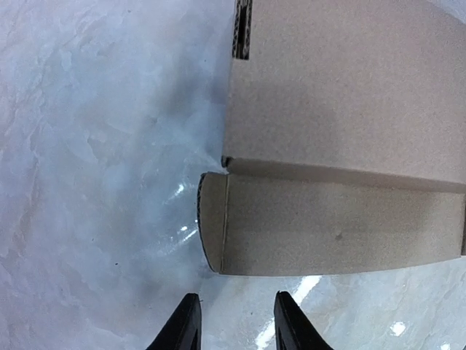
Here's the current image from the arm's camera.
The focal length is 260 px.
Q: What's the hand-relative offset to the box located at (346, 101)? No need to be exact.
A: 36 millimetres to the right, 75 millimetres up and 16 millimetres forward, relative to the hand.
